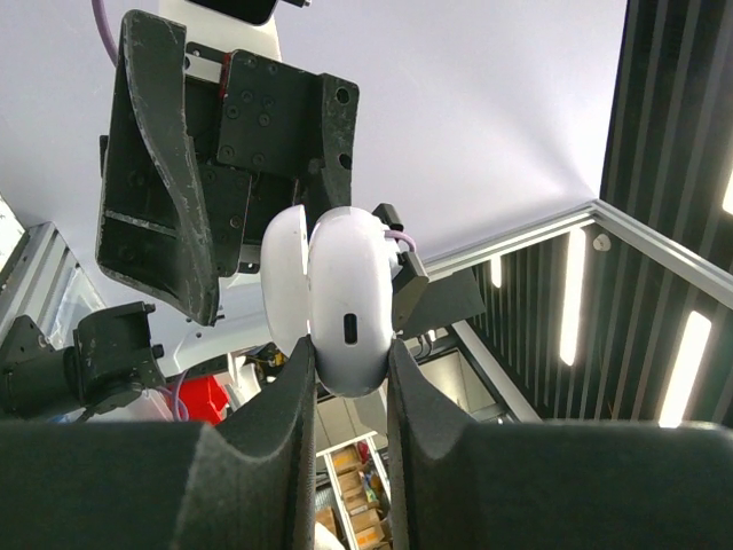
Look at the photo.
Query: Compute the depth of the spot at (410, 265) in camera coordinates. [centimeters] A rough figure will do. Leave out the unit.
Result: 46
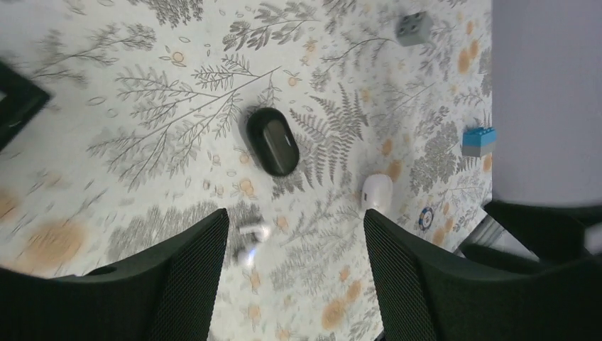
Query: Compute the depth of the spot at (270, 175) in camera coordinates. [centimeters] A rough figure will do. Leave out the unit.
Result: 28
